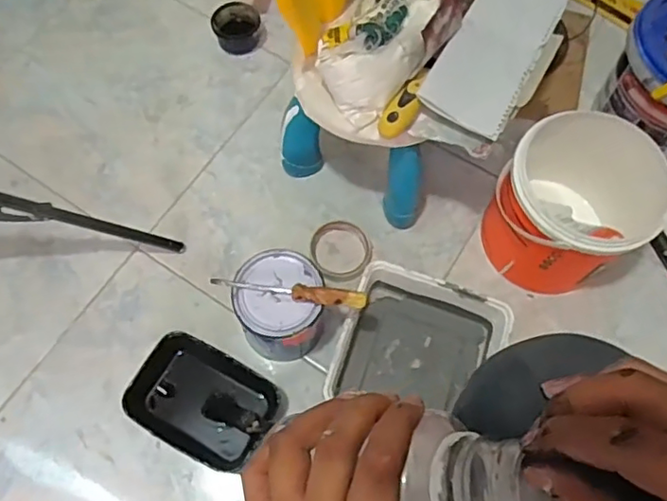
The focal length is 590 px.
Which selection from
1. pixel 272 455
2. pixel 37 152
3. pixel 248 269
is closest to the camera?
pixel 272 455

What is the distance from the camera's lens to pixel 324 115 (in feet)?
2.320

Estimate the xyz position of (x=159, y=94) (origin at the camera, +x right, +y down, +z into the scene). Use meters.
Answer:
(-0.279, -0.250, 0.940)

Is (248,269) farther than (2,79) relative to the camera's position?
No

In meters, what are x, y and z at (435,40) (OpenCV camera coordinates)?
(0.115, -0.236, 0.663)

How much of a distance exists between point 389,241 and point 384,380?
202 millimetres

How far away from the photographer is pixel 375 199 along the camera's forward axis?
0.886m

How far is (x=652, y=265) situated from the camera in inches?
33.67

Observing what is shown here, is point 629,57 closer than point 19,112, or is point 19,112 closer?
point 629,57

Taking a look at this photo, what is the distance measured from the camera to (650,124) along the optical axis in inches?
32.81

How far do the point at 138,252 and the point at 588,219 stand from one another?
0.655 m

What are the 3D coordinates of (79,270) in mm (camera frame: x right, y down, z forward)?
(-357, 28, 827)

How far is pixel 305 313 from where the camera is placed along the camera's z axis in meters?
0.677

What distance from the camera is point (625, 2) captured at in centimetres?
102.5

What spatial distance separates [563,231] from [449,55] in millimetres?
245

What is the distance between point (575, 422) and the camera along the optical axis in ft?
0.790

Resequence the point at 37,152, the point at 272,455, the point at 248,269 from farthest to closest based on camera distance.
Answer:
the point at 37,152
the point at 248,269
the point at 272,455

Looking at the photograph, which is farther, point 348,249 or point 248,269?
point 348,249

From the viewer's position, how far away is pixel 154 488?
2.360 feet

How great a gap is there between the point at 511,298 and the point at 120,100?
66.7cm

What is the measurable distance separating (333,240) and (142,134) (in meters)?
0.344

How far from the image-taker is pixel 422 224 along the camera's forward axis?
87.1 cm

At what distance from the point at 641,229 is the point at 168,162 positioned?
0.676 meters
